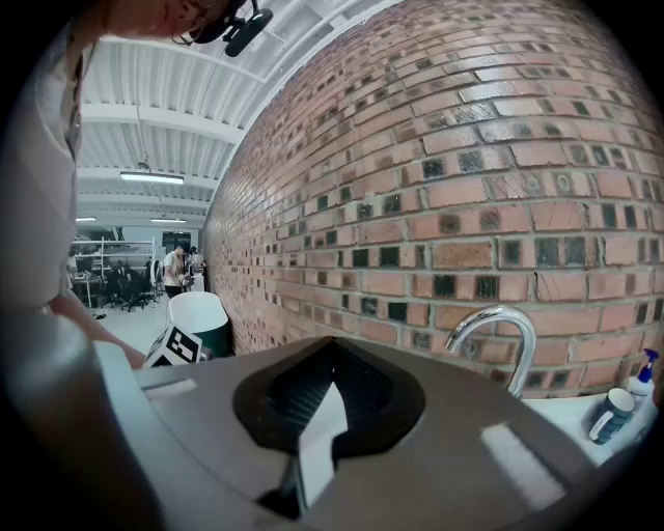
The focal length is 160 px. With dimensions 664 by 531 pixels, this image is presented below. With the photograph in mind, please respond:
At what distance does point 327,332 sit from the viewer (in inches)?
18.94

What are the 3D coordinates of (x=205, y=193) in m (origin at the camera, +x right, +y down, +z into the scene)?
(-3.289, -1.757, 3.151)

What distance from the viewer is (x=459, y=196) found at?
239 millimetres

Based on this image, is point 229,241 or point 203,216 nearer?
point 229,241

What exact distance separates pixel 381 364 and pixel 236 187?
5.798 ft

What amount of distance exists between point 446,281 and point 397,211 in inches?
7.08

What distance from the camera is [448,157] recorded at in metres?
0.241

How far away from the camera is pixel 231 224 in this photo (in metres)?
1.313

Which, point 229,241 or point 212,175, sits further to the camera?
point 212,175

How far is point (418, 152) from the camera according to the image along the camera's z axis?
0.922 feet

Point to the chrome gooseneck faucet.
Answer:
[528,344]

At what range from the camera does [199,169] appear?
2.315m

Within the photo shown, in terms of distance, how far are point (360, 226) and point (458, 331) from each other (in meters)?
0.306

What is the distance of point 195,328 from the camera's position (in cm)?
120.8

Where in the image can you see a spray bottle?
[641,388]

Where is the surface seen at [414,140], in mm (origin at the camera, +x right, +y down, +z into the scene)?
(183, -279, 283)

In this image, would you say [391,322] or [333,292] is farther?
[333,292]

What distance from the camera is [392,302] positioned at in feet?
1.112

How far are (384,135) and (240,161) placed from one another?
161.7cm
